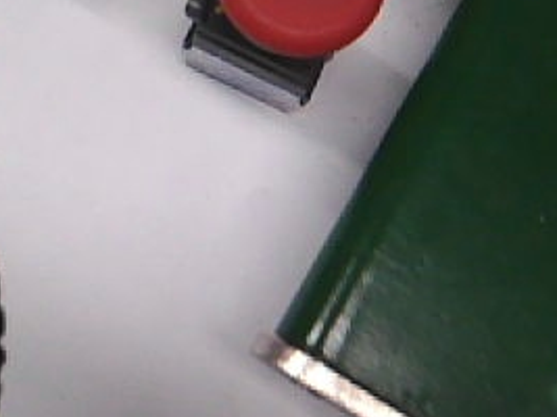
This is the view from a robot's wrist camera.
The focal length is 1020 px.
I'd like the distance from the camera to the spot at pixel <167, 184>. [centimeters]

28.2

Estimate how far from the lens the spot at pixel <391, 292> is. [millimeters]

219

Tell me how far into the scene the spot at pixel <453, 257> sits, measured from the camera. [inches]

8.8

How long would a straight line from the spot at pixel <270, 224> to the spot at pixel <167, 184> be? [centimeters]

3.0

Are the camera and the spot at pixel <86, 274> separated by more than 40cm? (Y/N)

N.

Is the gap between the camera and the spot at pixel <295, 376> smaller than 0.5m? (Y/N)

Y.

